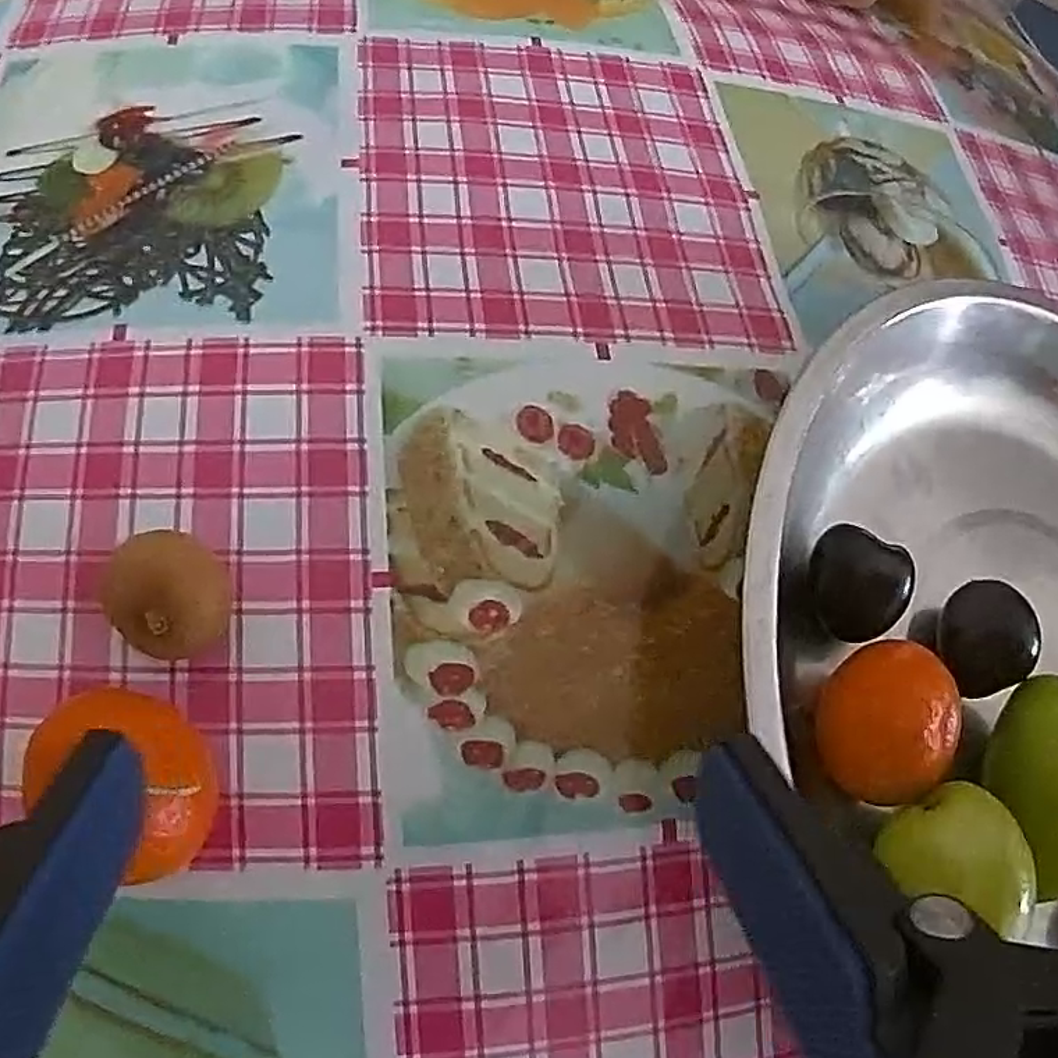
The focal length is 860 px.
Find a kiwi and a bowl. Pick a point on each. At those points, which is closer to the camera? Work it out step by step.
Kiwi: pixel (162, 592), depth ≈ 15.9 cm
Bowl: pixel (966, 422), depth ≈ 22.0 cm
Compare the depths: 15.9 < 22.0
Answer: kiwi
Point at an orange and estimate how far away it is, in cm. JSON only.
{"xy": [888, 710], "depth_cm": 15.8}
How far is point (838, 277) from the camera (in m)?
0.241
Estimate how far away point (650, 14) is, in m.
0.279
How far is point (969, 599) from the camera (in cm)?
18.2
